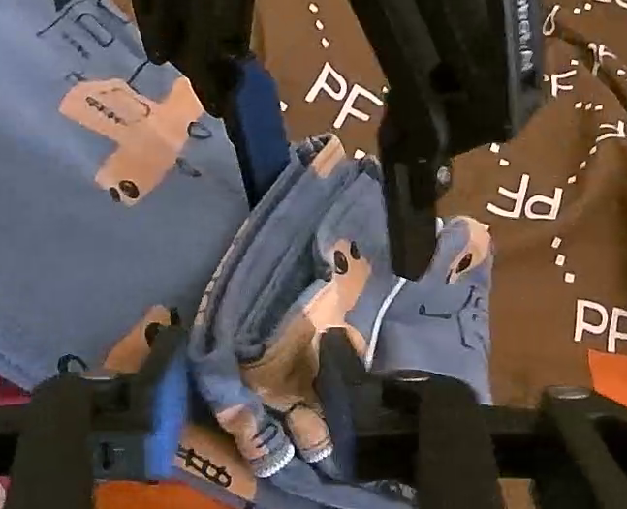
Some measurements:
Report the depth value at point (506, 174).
32.6 centimetres

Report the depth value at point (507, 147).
33.7 centimetres

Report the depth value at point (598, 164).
31.9 centimetres

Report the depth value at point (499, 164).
32.9 centimetres

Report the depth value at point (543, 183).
32.3 centimetres

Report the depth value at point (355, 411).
9.8 centimetres

